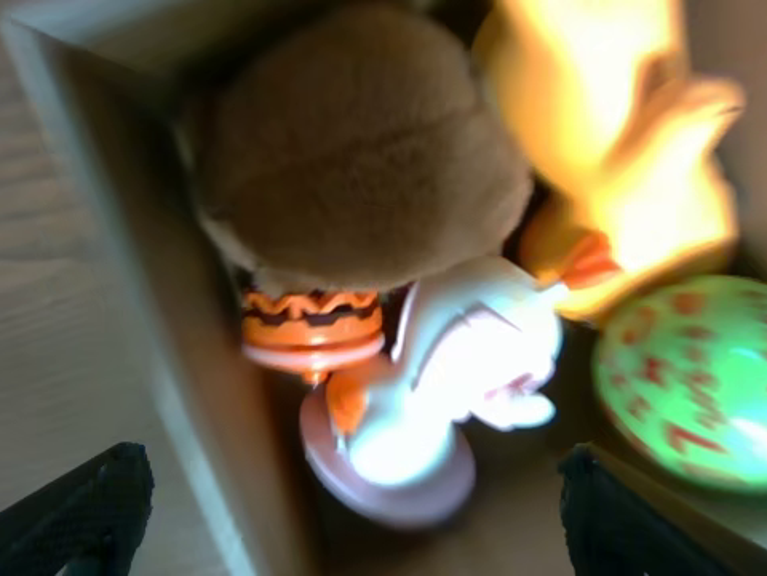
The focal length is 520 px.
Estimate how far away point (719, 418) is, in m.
0.141
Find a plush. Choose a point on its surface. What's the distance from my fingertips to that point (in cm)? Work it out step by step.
Where the fingertips would meet: pixel (341, 473), depth ~ 9.5 cm
Plush: pixel (366, 178), depth ~ 13.7 cm
Forward = object depth - fingertip depth = 13.7 - 9.5 = 4.2 cm
Right of the fingertips ~ 0.6 cm
Down from the fingertips ~ -6.3 cm
Straight-line distance = sqrt(forward**2 + right**2 + down**2) = sqrt(4.2**2 + 0.6**2 + (-6.3)**2) = 7.6 cm
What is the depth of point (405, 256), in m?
0.146
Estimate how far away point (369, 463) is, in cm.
17.3
